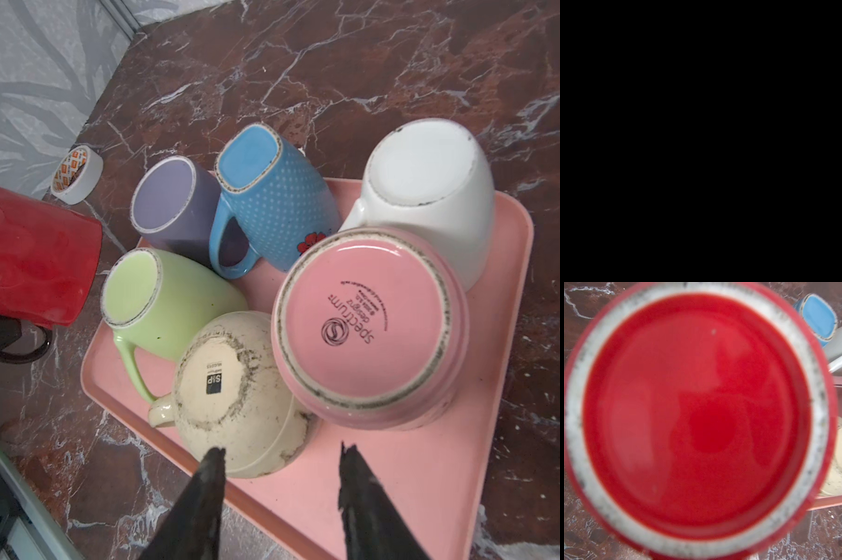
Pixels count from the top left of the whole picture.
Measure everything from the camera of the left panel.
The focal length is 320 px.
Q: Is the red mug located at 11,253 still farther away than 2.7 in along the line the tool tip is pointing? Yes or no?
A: Yes.
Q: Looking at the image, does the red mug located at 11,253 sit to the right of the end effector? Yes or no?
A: No.
